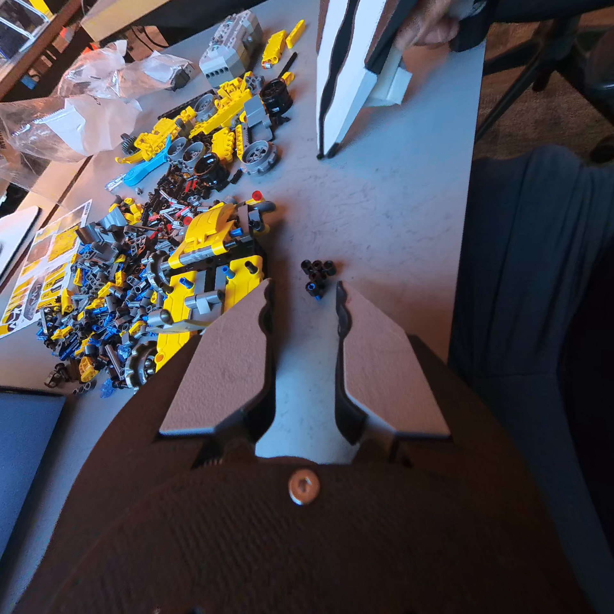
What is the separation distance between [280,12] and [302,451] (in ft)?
1.87

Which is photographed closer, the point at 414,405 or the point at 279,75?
the point at 414,405

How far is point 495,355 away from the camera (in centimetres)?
21.4

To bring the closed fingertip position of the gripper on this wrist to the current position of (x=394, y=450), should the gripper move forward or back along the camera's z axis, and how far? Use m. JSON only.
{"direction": "back", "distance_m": 0.088}

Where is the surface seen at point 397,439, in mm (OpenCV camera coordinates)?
(22, 32, 63)

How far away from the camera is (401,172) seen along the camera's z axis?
19.2 cm

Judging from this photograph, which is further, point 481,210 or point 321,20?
point 481,210

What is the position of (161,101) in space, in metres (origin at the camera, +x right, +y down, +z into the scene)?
(-0.240, -0.338, 0.424)

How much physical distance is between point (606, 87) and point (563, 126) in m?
0.97

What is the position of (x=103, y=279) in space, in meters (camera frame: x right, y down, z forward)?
(-0.208, -0.028, 0.264)

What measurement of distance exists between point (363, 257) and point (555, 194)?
0.20m

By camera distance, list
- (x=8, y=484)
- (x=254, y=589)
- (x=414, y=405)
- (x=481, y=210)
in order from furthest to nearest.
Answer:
(x=481, y=210)
(x=8, y=484)
(x=414, y=405)
(x=254, y=589)

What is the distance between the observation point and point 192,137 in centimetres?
32.3

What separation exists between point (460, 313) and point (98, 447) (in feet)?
0.89

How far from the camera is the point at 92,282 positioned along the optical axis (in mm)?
284

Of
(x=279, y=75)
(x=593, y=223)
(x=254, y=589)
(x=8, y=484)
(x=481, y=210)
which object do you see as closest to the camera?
(x=254, y=589)

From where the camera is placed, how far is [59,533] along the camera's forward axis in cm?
4.7

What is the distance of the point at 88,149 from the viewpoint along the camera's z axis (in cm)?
35.9

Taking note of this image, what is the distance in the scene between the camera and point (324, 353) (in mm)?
162

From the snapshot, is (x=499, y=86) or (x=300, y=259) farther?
(x=499, y=86)

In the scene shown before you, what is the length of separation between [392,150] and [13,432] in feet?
1.18

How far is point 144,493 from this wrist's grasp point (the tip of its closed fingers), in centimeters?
11.8

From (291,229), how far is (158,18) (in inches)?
25.52

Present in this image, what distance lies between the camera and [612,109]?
708mm

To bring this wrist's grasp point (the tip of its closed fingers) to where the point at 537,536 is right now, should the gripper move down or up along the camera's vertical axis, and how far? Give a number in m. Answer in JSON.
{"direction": "down", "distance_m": 0.057}

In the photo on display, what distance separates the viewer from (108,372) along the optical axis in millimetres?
220

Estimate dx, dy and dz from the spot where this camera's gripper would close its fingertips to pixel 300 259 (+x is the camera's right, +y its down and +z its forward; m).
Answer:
(-0.005, -0.021, 0.045)
